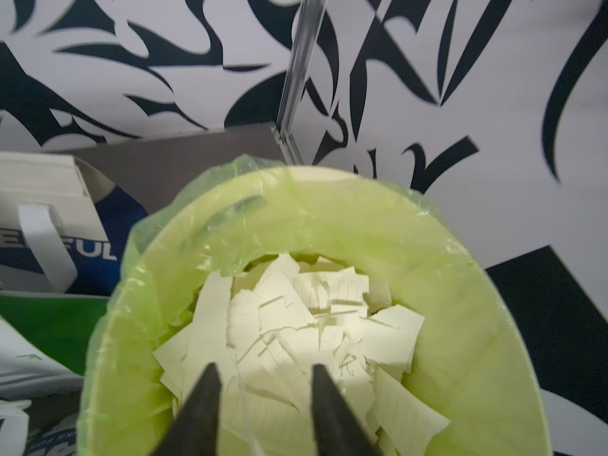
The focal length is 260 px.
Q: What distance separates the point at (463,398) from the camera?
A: Approx. 22.2 cm.
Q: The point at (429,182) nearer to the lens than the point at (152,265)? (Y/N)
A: N.
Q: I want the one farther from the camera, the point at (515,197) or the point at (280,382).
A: The point at (515,197).
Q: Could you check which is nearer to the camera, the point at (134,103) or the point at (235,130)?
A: The point at (134,103).
